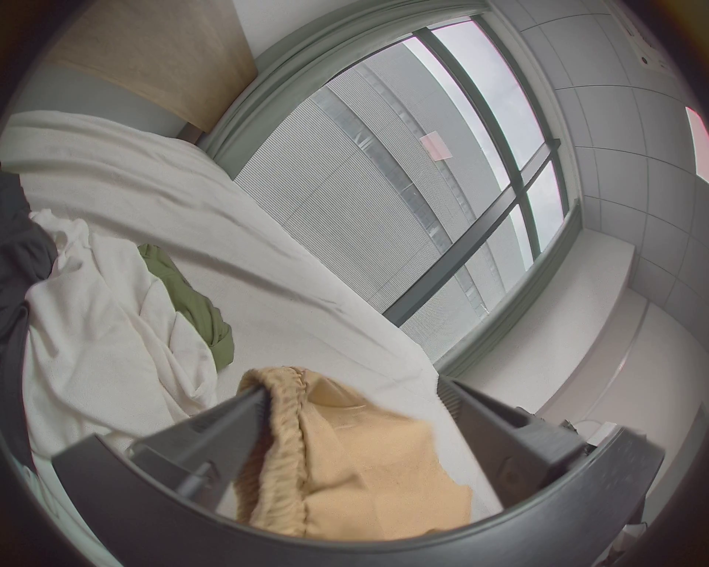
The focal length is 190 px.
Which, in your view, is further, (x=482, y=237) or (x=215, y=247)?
(x=482, y=237)

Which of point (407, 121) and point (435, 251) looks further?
point (435, 251)

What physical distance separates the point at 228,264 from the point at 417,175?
120.7 centimetres

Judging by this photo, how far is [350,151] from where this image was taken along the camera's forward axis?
0.955m

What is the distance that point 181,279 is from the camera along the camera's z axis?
0.169 meters

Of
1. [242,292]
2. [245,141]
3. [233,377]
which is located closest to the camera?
[233,377]

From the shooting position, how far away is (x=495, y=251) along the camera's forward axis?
1.343 meters

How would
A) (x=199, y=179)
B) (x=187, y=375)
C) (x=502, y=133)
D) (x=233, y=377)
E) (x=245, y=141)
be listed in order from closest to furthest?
1. (x=187, y=375)
2. (x=233, y=377)
3. (x=199, y=179)
4. (x=245, y=141)
5. (x=502, y=133)

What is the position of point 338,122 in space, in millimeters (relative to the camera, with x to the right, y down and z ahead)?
(-86, -897, 870)

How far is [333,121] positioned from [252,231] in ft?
2.784

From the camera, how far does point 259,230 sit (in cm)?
56.8

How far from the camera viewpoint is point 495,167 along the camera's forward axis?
1176 millimetres

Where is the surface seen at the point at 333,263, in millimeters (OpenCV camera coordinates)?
(-129, -125, 1171)

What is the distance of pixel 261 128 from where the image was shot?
0.681 m

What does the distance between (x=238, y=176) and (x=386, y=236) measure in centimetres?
94.5

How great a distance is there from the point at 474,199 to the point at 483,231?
263 millimetres

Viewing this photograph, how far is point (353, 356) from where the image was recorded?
43.7 centimetres

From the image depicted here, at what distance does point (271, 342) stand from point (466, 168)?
1581mm

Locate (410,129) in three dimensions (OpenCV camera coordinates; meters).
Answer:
(0.352, -0.956, 0.964)

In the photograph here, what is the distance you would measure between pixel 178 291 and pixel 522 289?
7.115ft

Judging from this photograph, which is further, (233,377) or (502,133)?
(502,133)

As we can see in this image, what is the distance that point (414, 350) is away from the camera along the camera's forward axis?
1.121 m

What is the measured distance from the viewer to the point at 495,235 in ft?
4.248
